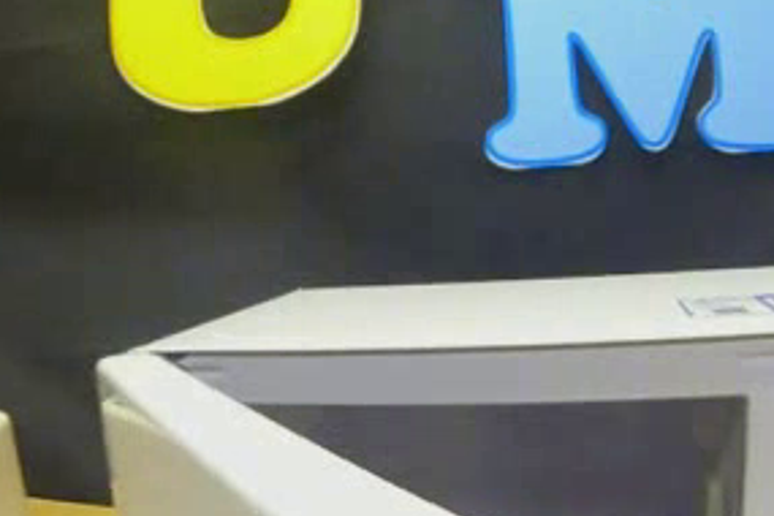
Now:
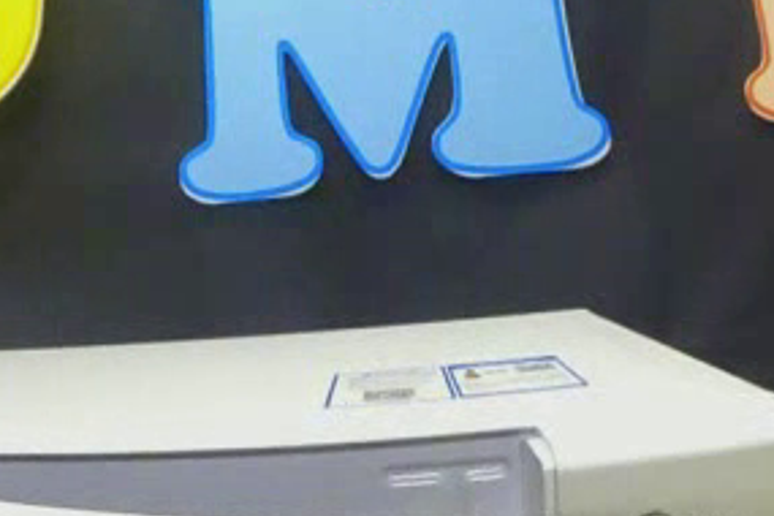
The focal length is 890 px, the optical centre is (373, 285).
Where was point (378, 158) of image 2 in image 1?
[653, 134]
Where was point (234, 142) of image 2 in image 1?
[532, 118]
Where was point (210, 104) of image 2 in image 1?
[511, 85]
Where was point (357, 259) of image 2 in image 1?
[635, 221]
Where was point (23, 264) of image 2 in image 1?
[347, 219]
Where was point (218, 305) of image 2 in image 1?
[520, 257]
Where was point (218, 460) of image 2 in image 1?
[634, 344]
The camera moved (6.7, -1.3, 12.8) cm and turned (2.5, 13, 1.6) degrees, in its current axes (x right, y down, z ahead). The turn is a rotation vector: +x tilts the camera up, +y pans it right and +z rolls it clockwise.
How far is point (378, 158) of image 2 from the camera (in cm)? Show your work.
In image 1: (653, 134)
Lens distortion: too large to triangulate
Depth: about 65.4 cm
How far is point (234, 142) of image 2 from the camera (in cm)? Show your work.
In image 1: (532, 118)
Lens distortion: too large to triangulate
Depth: about 65.6 cm
